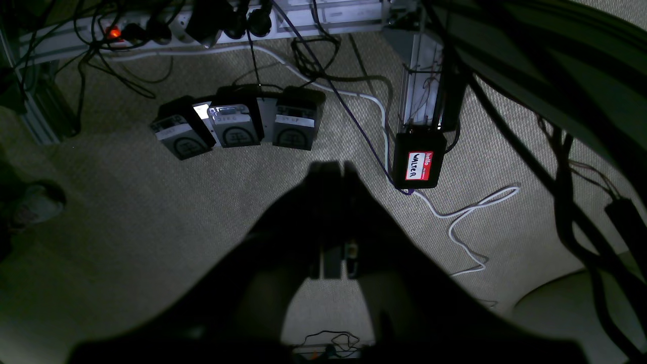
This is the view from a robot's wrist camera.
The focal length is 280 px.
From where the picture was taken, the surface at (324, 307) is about 1.106 m away.
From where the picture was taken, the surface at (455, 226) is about 0.878 m away.
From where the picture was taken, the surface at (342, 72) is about 0.574 m away.
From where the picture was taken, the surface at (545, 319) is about 1.048 m away.
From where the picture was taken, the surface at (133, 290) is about 1.055 m away.
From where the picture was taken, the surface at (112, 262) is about 0.951 m away.
